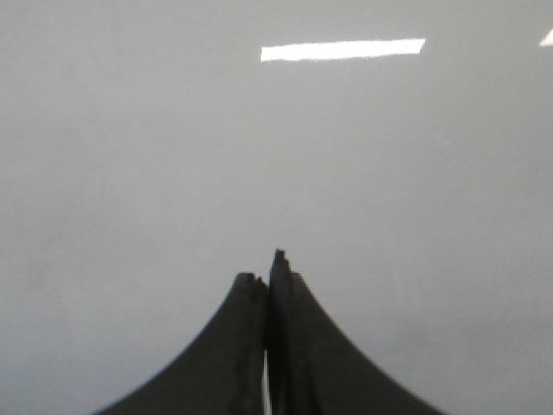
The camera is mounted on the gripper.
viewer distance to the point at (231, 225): 36 cm
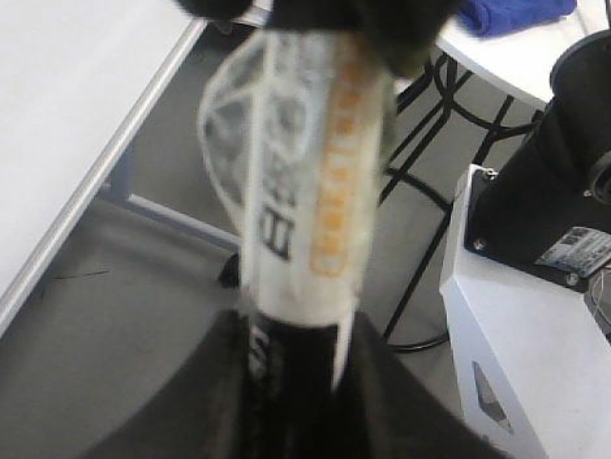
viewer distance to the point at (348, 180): 8 cm
